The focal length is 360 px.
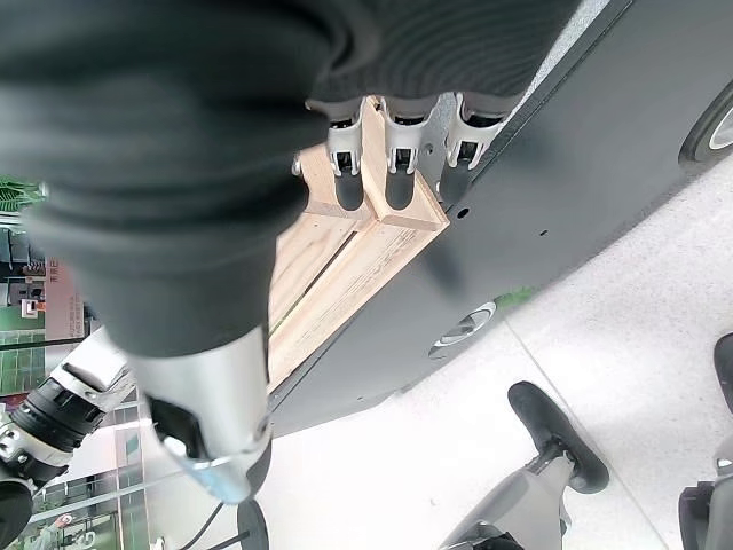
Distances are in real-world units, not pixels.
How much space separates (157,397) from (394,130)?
129 millimetres

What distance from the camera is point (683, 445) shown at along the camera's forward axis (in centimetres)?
53.6

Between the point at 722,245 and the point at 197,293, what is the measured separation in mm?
708

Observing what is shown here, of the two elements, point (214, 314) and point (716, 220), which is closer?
point (214, 314)

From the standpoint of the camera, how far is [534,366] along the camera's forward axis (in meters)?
0.683

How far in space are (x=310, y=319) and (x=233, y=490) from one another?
10.10 inches

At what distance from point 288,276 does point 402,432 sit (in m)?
0.793

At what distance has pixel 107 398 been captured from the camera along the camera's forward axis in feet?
1.178

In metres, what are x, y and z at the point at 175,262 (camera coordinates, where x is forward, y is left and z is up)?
(0.057, 0.027, 0.005)

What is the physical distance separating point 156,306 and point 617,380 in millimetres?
723

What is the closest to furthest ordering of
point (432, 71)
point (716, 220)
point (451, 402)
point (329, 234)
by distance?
1. point (432, 71)
2. point (329, 234)
3. point (716, 220)
4. point (451, 402)

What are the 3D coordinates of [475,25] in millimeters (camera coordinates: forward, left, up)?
(64, -22, 47)

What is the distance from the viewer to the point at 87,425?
35.5 centimetres

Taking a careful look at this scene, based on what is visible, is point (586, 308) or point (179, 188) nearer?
point (179, 188)

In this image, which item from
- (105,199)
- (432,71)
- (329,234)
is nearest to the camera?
(105,199)

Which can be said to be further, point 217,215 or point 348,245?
point 348,245

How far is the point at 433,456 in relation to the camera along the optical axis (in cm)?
87.6

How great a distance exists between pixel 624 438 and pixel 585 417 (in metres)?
0.059

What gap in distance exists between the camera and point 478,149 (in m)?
0.146

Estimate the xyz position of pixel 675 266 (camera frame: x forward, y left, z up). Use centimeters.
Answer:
(54.0, -48.7, 3.9)

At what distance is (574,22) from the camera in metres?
0.201

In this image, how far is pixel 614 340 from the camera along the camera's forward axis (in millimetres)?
593

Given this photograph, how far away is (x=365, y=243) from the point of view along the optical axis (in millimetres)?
268
